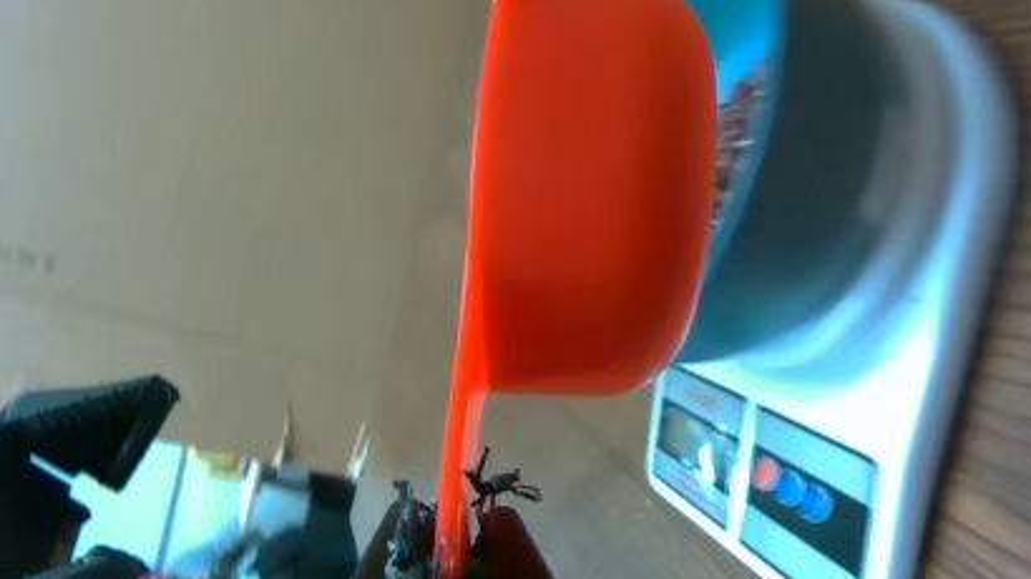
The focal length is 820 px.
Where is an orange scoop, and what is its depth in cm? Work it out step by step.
Position in the image: (597, 89)
Opposite edges: (464, 293), (689, 316)
Apparent size = √((689 - 464)² + (316 - 293)²) = 226 px
Physical size ≈ 2.8 cm
Depth = focal length × physical size / apparent size = 820 × 2.8 / 226 = 10.2 cm
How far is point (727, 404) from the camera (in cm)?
33.6
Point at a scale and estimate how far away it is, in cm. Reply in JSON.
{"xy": [798, 426], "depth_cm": 29.4}
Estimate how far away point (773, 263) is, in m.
0.23
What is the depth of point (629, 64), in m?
0.10
